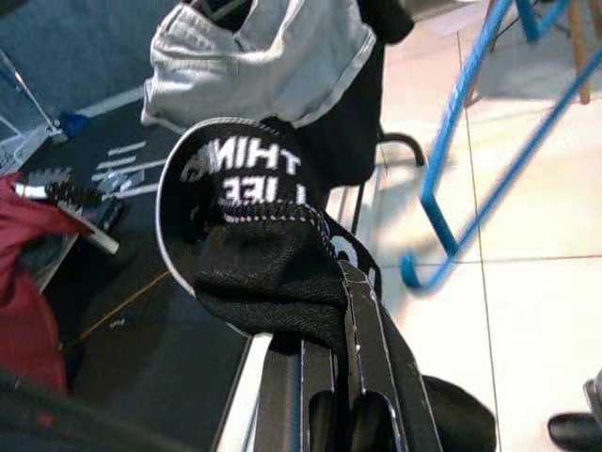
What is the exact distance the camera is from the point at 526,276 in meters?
0.903

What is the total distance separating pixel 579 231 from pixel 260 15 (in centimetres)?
88.6

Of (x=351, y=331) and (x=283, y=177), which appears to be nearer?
(x=351, y=331)

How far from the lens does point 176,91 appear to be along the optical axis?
1.842ft

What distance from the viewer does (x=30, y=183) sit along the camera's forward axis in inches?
50.17

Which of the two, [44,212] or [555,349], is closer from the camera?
[555,349]

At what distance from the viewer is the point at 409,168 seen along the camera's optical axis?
4.237 ft

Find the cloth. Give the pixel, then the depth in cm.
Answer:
[255, 255], 8.9 cm

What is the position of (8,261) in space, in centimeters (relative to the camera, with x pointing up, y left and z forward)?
(-10.9, 87.2, 112.7)

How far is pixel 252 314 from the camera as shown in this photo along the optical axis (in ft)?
0.276

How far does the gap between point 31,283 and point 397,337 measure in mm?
1392

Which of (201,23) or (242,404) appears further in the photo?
(242,404)

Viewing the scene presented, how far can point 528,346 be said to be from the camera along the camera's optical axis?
80.8 cm

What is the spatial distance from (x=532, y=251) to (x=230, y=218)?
1.021m

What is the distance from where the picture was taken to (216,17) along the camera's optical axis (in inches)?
21.36

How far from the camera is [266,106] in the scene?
612mm

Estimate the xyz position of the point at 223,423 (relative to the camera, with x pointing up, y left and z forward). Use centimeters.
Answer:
(-50.3, 20.2, 96.4)

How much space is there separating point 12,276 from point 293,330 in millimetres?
1361
